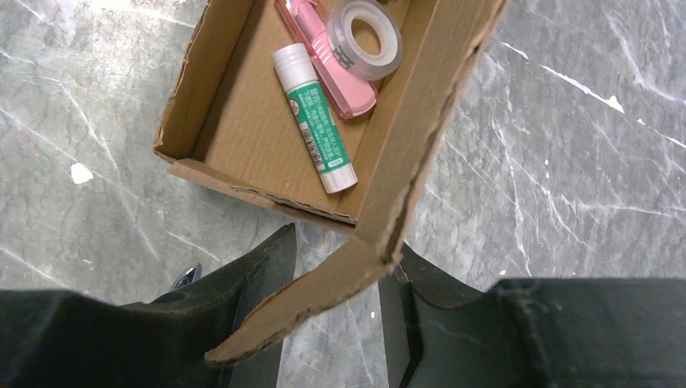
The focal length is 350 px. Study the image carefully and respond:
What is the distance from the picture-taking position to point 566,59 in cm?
27.7

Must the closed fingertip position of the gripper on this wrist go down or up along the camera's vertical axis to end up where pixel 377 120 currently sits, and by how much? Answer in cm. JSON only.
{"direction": "up", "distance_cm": 6.1}

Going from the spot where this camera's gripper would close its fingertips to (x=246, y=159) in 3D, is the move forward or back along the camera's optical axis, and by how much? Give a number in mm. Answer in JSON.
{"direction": "forward", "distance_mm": 48}

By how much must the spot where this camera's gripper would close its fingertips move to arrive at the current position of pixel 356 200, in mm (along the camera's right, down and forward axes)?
(10, -14, 54)

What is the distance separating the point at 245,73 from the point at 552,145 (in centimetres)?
23.4

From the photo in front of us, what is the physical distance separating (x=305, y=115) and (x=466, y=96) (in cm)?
12.2

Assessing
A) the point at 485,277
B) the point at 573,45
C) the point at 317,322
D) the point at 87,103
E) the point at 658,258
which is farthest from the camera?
the point at 658,258

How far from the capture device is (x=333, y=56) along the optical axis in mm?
197

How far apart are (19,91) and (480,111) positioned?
264 millimetres

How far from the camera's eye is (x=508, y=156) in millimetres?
261

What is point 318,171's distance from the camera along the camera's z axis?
20.3 cm

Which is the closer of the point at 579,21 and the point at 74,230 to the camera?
the point at 74,230

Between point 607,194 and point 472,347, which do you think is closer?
point 472,347

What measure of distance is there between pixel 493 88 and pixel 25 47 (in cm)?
27.3

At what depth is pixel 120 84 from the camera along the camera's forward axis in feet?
0.58

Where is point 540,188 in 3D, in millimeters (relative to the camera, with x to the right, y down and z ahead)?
(149, -3, 273)

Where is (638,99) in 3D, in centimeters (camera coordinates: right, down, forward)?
(25.6, -8.3, 30.7)

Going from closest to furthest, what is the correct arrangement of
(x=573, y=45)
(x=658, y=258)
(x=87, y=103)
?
(x=87, y=103)
(x=573, y=45)
(x=658, y=258)

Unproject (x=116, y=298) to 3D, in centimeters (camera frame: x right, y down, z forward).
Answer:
(-12.0, 5.5, 17.9)

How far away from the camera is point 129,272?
181 mm

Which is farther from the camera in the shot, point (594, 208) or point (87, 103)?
point (594, 208)

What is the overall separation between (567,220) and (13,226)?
357 mm

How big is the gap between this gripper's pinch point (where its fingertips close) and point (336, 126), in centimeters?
7.6

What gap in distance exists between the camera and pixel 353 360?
0.739 feet

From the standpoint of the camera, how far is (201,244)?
19.2 cm

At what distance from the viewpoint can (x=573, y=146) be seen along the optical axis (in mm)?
283

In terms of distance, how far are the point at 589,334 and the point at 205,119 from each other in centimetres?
19.4
